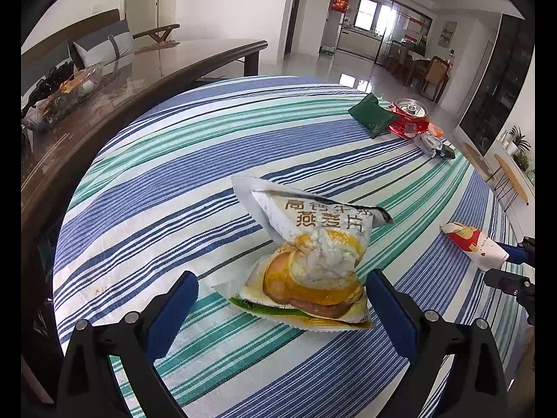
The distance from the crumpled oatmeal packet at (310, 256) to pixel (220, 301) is 6.5 cm.
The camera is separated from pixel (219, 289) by 11.5 cm.
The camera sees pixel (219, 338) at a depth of 9.8 cm.
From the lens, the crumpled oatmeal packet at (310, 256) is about 8.5 cm away.
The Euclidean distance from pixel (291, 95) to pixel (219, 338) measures 34.6 cm.
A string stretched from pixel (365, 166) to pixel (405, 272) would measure 12.3 cm.
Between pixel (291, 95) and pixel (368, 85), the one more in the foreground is pixel (291, 95).
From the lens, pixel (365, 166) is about 21.2 cm away.
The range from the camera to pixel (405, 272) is 13.6 cm.
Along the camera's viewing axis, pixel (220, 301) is 11.3 cm out.
